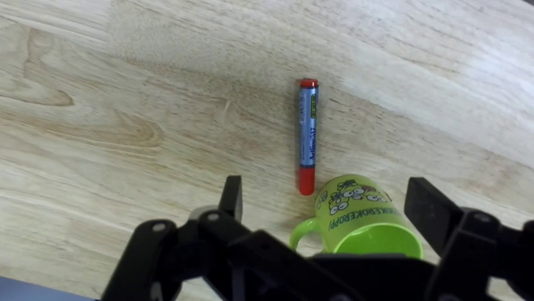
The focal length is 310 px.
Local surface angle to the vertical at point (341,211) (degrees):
1
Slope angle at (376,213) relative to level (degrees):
89
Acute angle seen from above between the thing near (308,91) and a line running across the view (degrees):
88
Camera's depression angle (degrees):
68
